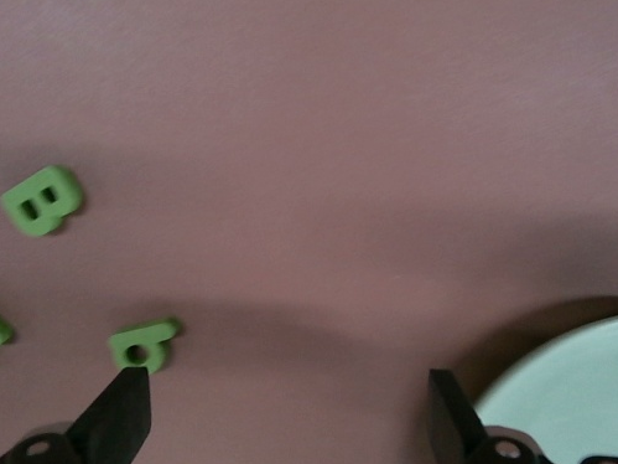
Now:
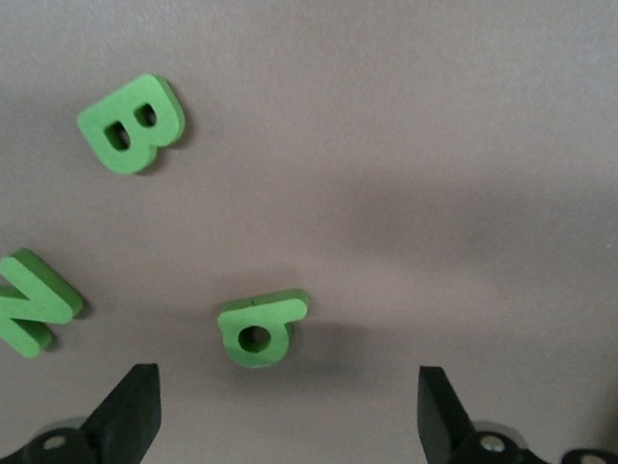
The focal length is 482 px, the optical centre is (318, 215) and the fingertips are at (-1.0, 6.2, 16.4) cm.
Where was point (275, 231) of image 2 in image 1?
[151, 273]
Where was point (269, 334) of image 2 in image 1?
[147, 350]
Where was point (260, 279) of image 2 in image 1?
[142, 309]
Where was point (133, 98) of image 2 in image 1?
[39, 183]
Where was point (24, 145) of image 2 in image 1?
out of view
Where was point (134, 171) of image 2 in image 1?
[43, 234]
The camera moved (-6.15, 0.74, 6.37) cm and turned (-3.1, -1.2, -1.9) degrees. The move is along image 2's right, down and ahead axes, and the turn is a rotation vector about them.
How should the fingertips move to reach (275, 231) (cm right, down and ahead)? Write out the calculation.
Match in image 1: (151, 273)
Lens distortion: small
Without the rotation = (151, 273) rotated by (3.1, 1.2, 1.9) degrees = (162, 241)
Shift in x = 162 − 275 = -113 px
Pixels from centre = 162 − 318 = -156 px
Depth = (focal length × move right − pixels from centre × move ahead) / shift = (482 × (-6.15) − (-156) × 6.37) / (-113) = (-2964.3 − (-993.72)) / (-113) = -1970.58 / (-113) = 17.4 cm
Right of the camera = (x − centre x) × depth / focal length = (275 − 318) × 17.4 / 482 = -1.6 cm
Down from the camera = (y − centre y) × depth / focal length = (231 − 215) × 17.4 / 482 = 0.6 cm
From the fingertips = (right, down, depth) − fingertips = (-1.6, 0.6, 17.4) − (-1.0, 6.2, 16.4) = (-0.6, -5.6, 1.0) cm
Between the fingers? no
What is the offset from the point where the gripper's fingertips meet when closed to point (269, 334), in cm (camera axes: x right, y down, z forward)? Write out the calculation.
Match in image 1: (147, 350)
Lens distortion: small
Without the rotation = (147, 350) rotated by (3.1, 1.2, 1.9) degrees = (157, 316)
Shift in x = 157 − 269 = -112 px
Pixels from centre = 157 − 318 = -161 px
Depth = (focal length × move right − pixels from centre × move ahead) / shift = (482 × (-6.15) − (-161) × 6.37) / (-112) = (-2964.3 − (-1025.57)) / (-112) = -1938.73 / (-112) = 17.3 cm
Right of the camera = (x − centre x) × depth / focal length = (269 − 318) × 17.3 / 482 = -1.8 cm
Down from the camera = (y − centre y) × depth / focal length = (334 − 215) × 17.3 / 482 = 4.3 cm
From the fingertips = (right, down, depth) − fingertips = (-1.8, 4.3, 17.3) − (-1.0, 6.2, 16.4) = (-0.8, -1.9, 0.9) cm
Between the fingers? no
